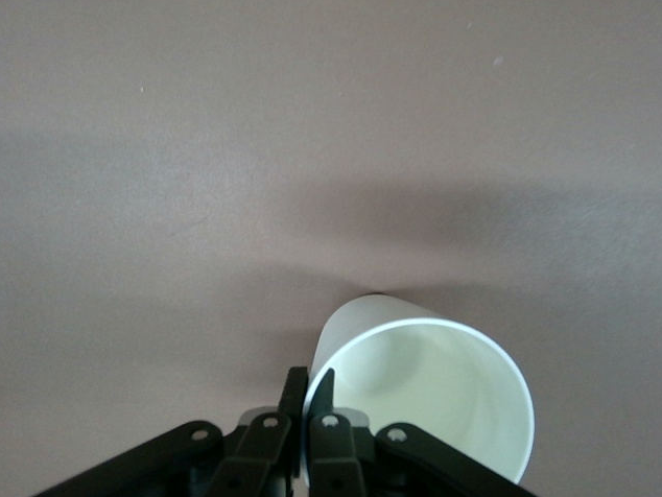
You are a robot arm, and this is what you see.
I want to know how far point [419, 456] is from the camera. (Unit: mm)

From the lens, point [419, 456] is about 100 mm away.

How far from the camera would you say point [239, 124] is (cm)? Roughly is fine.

From the lens, point [239, 124] is about 20 cm away.

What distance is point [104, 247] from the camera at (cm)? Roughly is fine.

Relative to the camera, point [104, 247] sits at a depth of 21 cm.

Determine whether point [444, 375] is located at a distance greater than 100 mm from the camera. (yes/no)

yes

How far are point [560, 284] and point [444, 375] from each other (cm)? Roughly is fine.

The actual distance between point [560, 284] and point [444, 375] is close to 8 cm.

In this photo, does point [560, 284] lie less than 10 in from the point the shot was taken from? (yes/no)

yes

